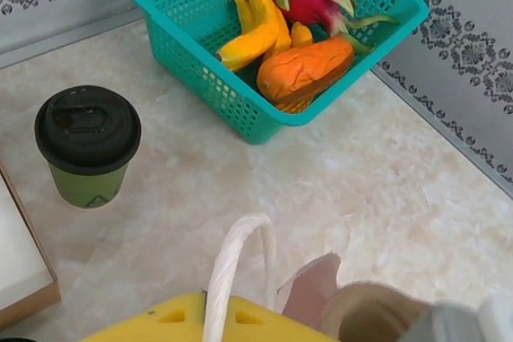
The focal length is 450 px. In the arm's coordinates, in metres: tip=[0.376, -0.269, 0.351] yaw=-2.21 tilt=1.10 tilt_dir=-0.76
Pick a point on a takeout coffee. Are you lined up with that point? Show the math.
Takeout coffee: pixel (87, 143)
Going straight down, the gripper lands at: (211, 318)
Gap right in the image ≈ -0.051 m
Gap up in the image ≈ 0.190 m
Image right, in the arm's axes = (cos(yaw), sin(yaw)) = (cos(-2.21), sin(-2.21)) = (-0.597, -0.803)
Image up, in the arm's axes = (-sin(yaw), cos(yaw)) = (0.803, -0.597)
Move = gap right * image right + gap up * image up = -0.051 * (-0.597, -0.803) + 0.190 * (0.803, -0.597) = (0.183, -0.072) m
Goal = tip + move = (0.376, -0.269) + (0.183, -0.072) = (0.559, -0.341) m
Length of the move = sqrt(0.183^2 + (-0.072)^2) = 0.197 m
Lined up (within 0.02 m)? 0.197 >= 0.02, so no
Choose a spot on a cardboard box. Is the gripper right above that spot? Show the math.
Cardboard box: pixel (11, 210)
Going straight down, the gripper lands at: (211, 318)
Gap right in the image ≈ -0.114 m
Gap up in the image ≈ 0.169 m
Image right, in the arm's axes = (cos(yaw), sin(yaw)) = (cos(-2.21), sin(-2.21)) = (-0.597, -0.803)
Image up, in the arm's axes = (-sin(yaw), cos(yaw)) = (0.803, -0.597)
Move = gap right * image right + gap up * image up = -0.114 * (-0.597, -0.803) + 0.169 * (0.803, -0.597) = (0.204, -0.009) m
Goal = tip + move = (0.376, -0.269) + (0.204, -0.009) = (0.580, -0.278) m
Length of the move = sqrt(0.204^2 + (-0.009)^2) = 0.204 m
Lined up (within 0.02 m)? 0.204 >= 0.02, so no
